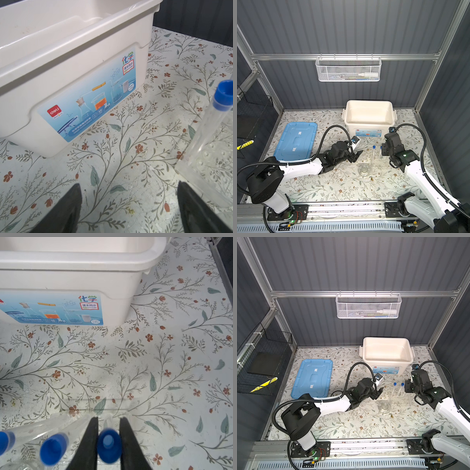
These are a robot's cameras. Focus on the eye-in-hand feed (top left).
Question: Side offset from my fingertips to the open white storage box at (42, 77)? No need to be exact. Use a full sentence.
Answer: The horizontal offset in the image from the tool tip to the open white storage box at (42, 77) is 0.10 meters left.

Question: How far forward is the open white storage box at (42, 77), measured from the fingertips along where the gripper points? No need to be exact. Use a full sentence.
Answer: Depth-wise, along the approach, the open white storage box at (42, 77) lies in front of the fingers by 0.09 meters.

